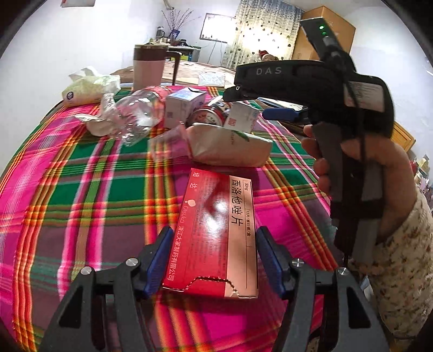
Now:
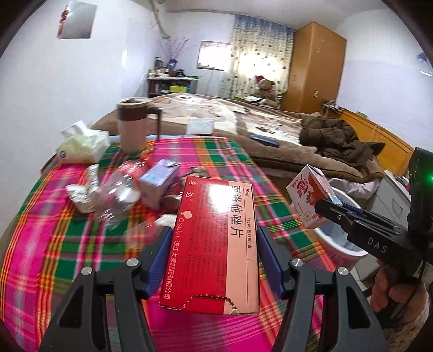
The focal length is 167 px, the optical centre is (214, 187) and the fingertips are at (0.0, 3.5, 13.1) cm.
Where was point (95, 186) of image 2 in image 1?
[113, 106]
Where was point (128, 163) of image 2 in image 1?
[151, 86]
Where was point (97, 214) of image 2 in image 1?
[111, 135]
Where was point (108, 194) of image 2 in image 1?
[128, 110]
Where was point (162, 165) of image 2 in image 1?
[187, 90]
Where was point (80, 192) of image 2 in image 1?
[91, 119]
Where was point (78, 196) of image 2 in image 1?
[90, 119]
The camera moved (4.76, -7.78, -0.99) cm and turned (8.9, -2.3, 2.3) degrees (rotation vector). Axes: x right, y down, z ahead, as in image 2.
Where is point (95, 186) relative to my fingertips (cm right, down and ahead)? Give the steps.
In image 1: (113, 106)
Lens distortion: too large to triangulate
Depth ~ 21.5 cm
Right of the camera ~ -18.6 cm
Down from the camera ~ -0.1 cm
Offset = (right, down, depth) - fingertips = (-18.6, -0.1, 21.5) - (0.0, 3.5, 13.1) = (-18.6, -3.6, 8.4) cm
Between the fingers? no
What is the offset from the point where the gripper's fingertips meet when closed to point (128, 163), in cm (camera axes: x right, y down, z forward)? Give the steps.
In image 1: (151, 86)
Lens distortion: too large to triangulate
Depth ~ 24.3 cm
Right of the camera ~ -13.9 cm
Down from the camera ~ -3.7 cm
Offset = (right, down, depth) - fingertips = (-13.9, -3.7, 24.3) - (0.0, 3.5, 13.1) = (-13.9, -7.2, 11.2) cm
Between the fingers? no
